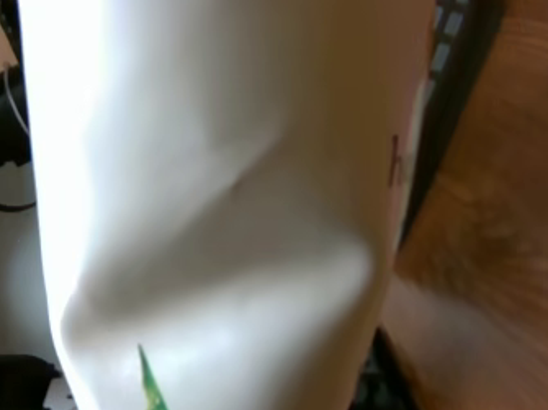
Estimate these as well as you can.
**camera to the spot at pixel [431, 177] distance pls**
62.3 centimetres or so.

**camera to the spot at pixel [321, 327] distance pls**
7.1 centimetres or so.

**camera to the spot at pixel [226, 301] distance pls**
6.8 centimetres or so.

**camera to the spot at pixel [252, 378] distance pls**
6.9 centimetres or so.

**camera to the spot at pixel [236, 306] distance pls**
6.8 centimetres or so.

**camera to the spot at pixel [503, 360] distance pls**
45.4 centimetres or so.

